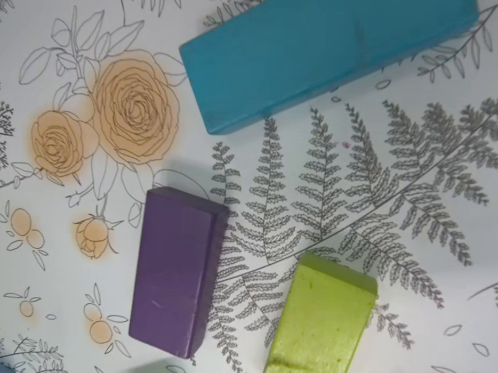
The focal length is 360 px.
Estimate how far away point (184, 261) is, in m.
0.139
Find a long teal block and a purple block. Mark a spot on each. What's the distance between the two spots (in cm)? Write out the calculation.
Long teal block: at (391, 1), depth ≈ 10.5 cm
Purple block: at (185, 221), depth ≈ 13.5 cm
Gap in the image plane ≈ 9.1 cm
Depth gap = 13.5 - 10.5 = 3.0 cm
Distance = √(gap in the image plane² + depth gap²) = √(9.1² + 3.0²) = 9.6 cm
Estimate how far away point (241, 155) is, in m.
0.140
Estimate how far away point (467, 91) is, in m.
0.118
